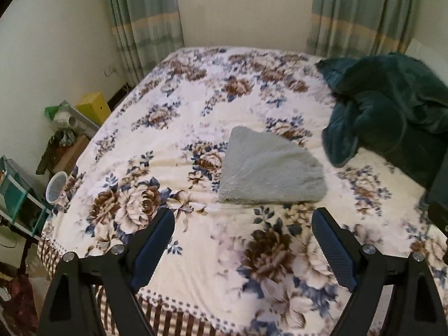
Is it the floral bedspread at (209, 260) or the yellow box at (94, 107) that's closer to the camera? The floral bedspread.
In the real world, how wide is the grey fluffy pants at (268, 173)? 32.5 cm.
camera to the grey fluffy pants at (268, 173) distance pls 55.2 cm.
